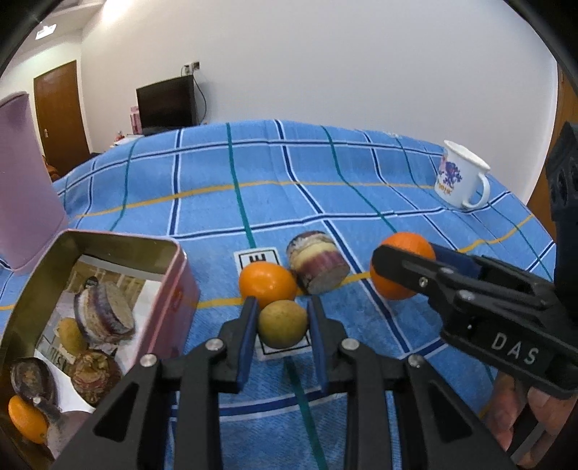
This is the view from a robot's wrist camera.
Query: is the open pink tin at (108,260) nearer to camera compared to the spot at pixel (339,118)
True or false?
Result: true
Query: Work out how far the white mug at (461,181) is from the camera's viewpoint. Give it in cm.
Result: Its depth is about 26.3 centimeters.
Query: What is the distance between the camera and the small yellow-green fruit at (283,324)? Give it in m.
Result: That's 0.100 meters.
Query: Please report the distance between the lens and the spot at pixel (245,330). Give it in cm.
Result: Around 8.9 centimeters.
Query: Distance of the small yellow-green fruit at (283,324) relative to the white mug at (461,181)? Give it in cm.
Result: Close to 36.5 centimeters.
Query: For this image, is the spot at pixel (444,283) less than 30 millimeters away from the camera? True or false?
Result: false
